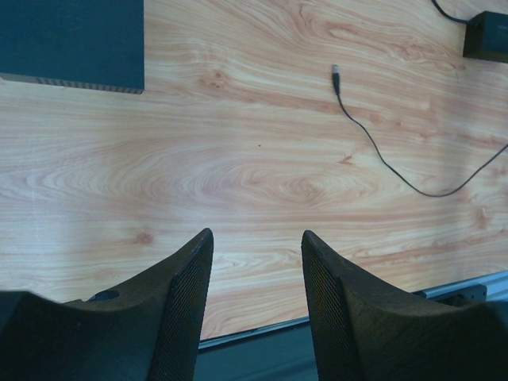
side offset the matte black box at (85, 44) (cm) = left by 13.3
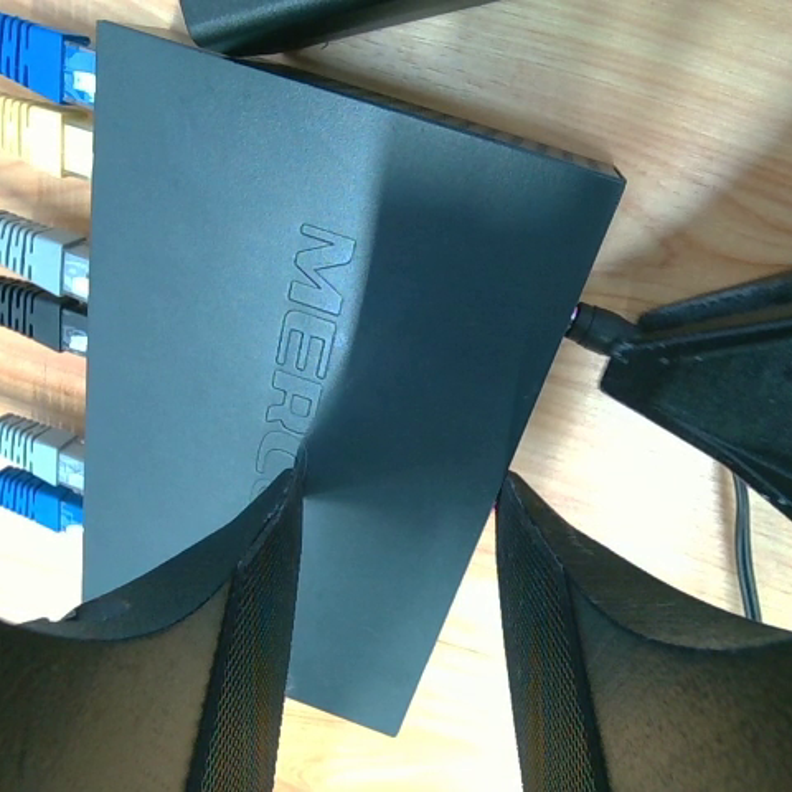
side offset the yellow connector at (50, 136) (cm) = left by 7.4
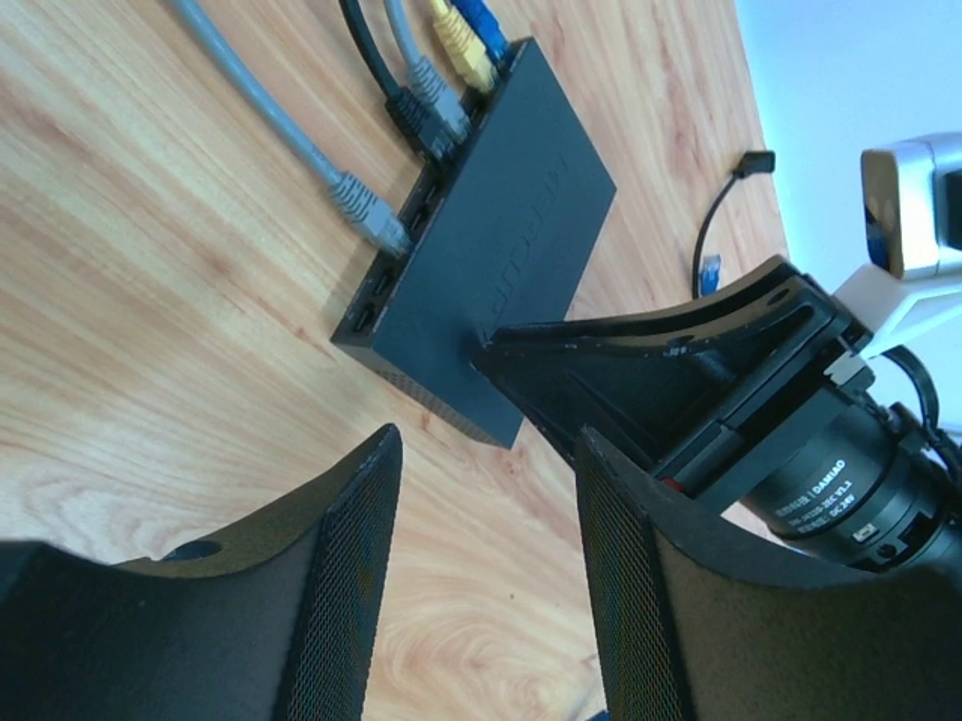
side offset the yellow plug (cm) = left by 1.0
